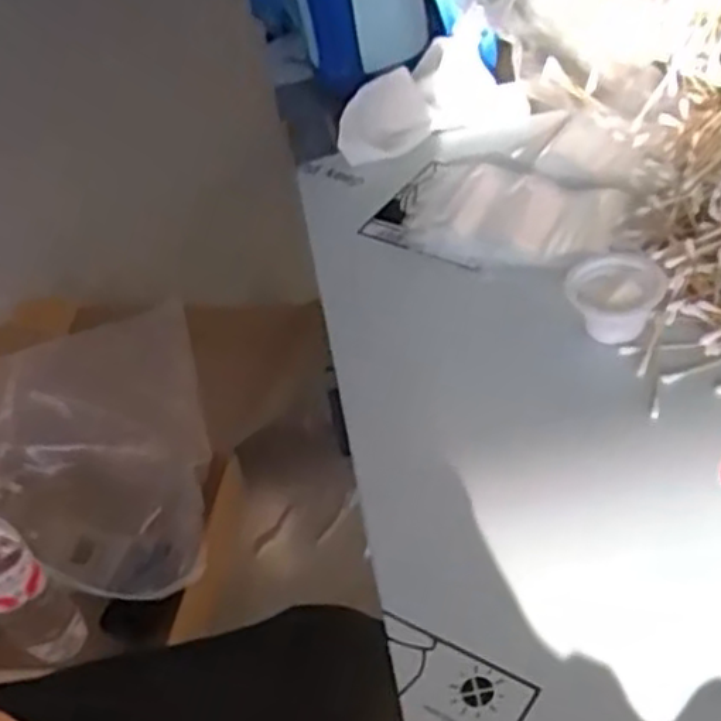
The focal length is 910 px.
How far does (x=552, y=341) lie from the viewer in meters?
0.510

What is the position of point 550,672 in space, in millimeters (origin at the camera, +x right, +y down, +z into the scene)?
(81, 134, 373)

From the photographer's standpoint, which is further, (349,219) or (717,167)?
(349,219)

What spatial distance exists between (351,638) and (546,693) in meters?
0.160

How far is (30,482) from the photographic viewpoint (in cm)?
106.3

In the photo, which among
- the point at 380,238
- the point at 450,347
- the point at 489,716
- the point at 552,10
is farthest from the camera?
the point at 552,10

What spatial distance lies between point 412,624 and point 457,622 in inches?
0.82

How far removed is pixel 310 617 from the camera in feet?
1.689

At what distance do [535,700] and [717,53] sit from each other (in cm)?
45.6

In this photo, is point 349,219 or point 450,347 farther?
point 349,219

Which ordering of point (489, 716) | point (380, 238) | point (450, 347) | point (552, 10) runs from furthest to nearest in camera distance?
point (552, 10) > point (380, 238) > point (450, 347) > point (489, 716)

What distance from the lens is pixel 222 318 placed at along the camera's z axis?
1.274m

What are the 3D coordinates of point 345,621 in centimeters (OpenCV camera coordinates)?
(-0.9, 15.0, 51.6)

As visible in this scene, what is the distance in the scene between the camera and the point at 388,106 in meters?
0.665

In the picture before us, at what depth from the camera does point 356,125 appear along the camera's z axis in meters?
0.662

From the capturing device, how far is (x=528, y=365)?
1.651 feet

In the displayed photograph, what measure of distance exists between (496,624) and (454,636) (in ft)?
0.065

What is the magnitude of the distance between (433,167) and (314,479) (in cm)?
48.0

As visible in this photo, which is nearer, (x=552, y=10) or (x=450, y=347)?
(x=450, y=347)

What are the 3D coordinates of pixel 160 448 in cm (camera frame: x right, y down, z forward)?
(-21.5, 10.1, 104.2)

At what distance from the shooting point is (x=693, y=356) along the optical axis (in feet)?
1.587

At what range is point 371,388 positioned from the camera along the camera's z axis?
51.2cm

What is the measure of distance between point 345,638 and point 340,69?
0.428m
